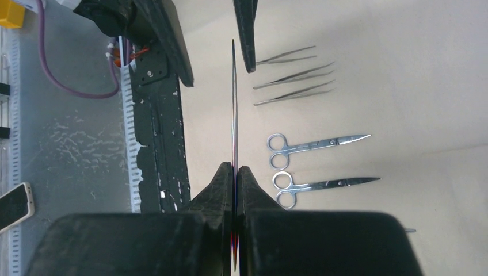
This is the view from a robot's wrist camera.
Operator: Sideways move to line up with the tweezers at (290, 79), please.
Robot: The lateral offset of the tweezers at (290, 79) from the gripper fingertips is 3.0 inches right.
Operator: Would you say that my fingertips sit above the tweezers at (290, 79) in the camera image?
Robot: No.
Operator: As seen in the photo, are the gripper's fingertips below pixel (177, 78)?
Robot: Yes.
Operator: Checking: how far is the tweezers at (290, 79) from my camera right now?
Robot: Looking through the camera, the tweezers at (290, 79) is about 14.2 inches away.
